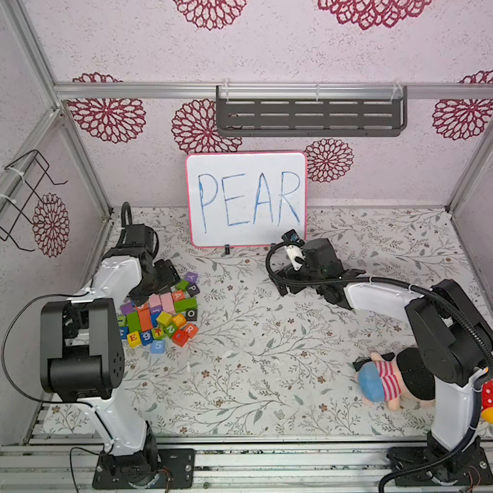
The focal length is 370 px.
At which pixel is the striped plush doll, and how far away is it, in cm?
(380, 380), 80.7 cm
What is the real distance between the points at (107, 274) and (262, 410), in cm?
47.3
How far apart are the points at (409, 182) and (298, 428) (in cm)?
84.3
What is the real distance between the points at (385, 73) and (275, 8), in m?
0.317
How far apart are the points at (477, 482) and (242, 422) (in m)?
0.489
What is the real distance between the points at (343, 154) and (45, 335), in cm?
92.4
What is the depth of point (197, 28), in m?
0.846
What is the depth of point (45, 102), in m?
0.942
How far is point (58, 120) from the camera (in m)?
0.944
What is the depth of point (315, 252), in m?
0.779
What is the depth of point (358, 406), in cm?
83.6
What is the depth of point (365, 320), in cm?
98.3
